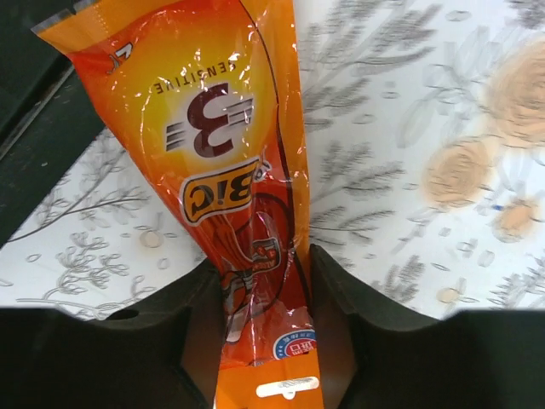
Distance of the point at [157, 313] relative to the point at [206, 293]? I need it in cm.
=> The Euclidean distance from the point at [206, 293] to the point at [157, 313] measures 2 cm.
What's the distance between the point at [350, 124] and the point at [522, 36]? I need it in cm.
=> The vector from the point at [350, 124] to the point at [522, 36] has a length of 7 cm.
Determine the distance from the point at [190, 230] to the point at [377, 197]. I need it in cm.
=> Measured in 3D, the distance from the point at [190, 230] to the point at [377, 197] is 8 cm.
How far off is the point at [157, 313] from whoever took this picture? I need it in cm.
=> In camera coordinates, the point at [157, 313] has a depth of 7 cm.
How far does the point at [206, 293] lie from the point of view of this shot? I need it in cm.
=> The point at [206, 293] is at a depth of 9 cm.
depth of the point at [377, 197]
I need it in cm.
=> From the lens, the point at [377, 197] is about 15 cm away.
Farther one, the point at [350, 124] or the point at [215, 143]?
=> Of the point at [350, 124] and the point at [215, 143], the one sitting further away is the point at [350, 124].
